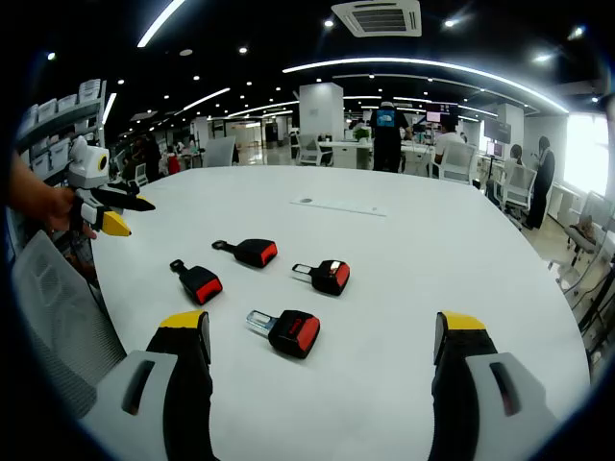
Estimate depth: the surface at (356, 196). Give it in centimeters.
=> 71.7
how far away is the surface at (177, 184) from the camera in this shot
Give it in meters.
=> 1.132
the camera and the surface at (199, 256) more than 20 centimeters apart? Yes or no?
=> yes
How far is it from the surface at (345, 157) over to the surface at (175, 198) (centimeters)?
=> 308.5
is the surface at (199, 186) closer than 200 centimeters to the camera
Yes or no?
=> yes
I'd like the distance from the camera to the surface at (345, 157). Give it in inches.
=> 135.6
